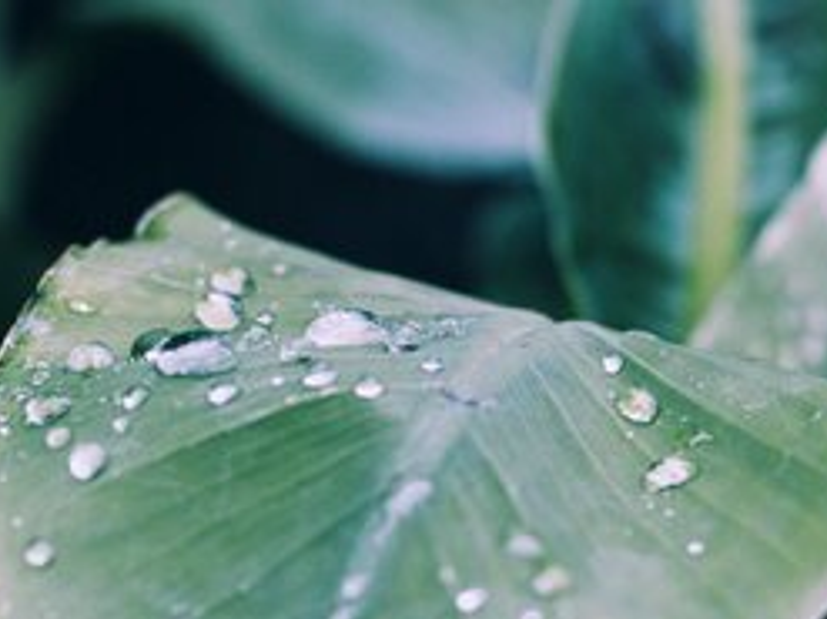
* **the green leaf at (376, 540) depth:** 27.3 cm
* **3D dist the green leaf at (376, 540) to the small water bead at (185, 352):** 3.8 cm
* **the small water bead at (185, 352) camera range:** 29.9 cm
